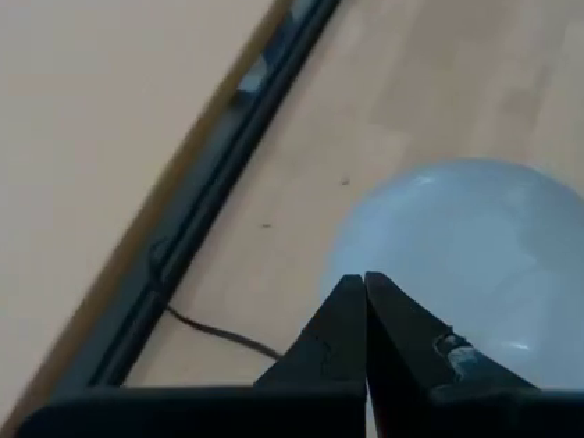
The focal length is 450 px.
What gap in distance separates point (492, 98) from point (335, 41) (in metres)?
0.173

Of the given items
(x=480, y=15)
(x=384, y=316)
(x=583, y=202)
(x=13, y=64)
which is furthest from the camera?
(x=13, y=64)

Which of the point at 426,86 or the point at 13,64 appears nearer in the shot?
the point at 426,86

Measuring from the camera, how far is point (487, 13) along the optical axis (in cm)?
42.9

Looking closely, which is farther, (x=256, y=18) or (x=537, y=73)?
(x=256, y=18)

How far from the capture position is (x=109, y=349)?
13.89 inches

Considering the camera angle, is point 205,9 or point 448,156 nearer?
point 448,156

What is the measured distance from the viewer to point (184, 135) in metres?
0.453

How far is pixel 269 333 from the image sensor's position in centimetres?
34.2

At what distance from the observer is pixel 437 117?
0.389 metres

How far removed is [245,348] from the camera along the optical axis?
341mm

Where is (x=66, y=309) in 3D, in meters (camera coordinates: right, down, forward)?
(-0.193, 0.077, 0.397)

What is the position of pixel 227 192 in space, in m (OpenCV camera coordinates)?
(-0.057, -0.024, 0.409)

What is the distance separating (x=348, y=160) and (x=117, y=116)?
0.262 m

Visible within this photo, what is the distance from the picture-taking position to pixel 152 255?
393 mm

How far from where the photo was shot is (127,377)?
1.162 feet

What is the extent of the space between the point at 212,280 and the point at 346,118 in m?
0.188

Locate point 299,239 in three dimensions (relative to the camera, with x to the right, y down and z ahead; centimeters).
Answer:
(0.7, 1.7, 37.2)

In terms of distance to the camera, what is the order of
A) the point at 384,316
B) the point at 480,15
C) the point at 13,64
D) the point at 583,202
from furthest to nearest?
the point at 13,64, the point at 480,15, the point at 583,202, the point at 384,316

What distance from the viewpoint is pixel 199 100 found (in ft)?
1.543

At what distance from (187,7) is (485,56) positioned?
35.3 centimetres

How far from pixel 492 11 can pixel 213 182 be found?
319 mm

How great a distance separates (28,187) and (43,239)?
74mm
